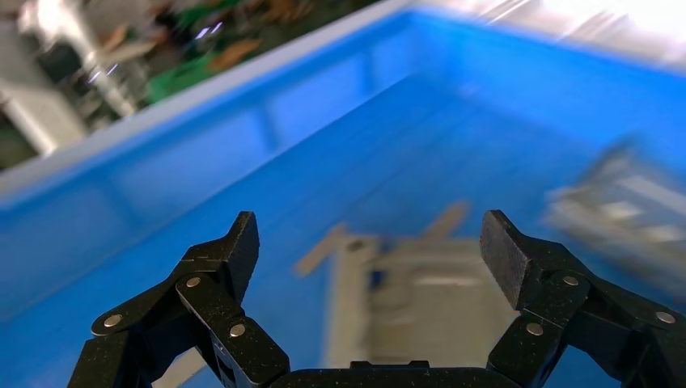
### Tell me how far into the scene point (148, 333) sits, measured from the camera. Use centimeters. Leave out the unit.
9.4

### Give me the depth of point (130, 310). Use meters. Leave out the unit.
0.096

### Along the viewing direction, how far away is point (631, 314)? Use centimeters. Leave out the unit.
9.2

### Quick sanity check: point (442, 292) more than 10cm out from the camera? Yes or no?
Yes.

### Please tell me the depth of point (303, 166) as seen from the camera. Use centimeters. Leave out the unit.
27.2

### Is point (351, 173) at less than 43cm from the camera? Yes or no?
Yes.

